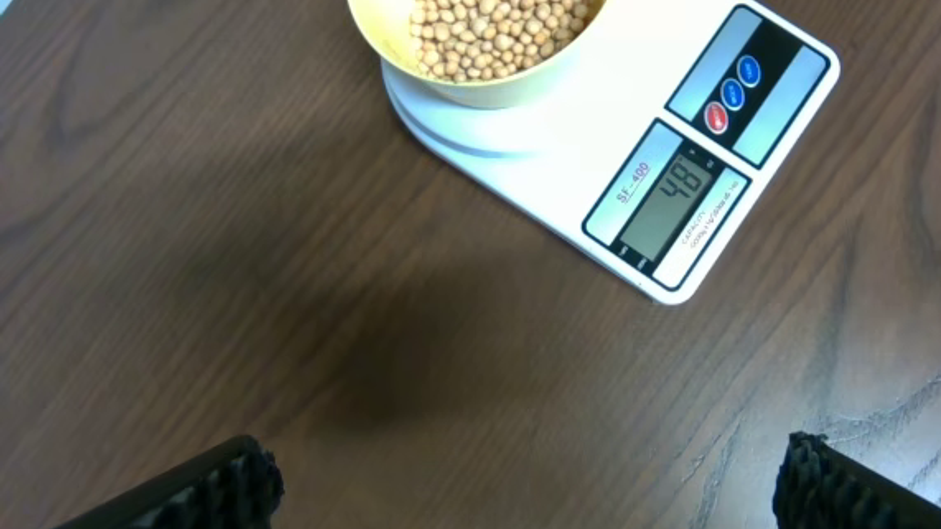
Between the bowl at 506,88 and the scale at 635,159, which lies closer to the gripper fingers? the bowl
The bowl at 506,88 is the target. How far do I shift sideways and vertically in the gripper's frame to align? 1.0 cm left, 4.8 cm up
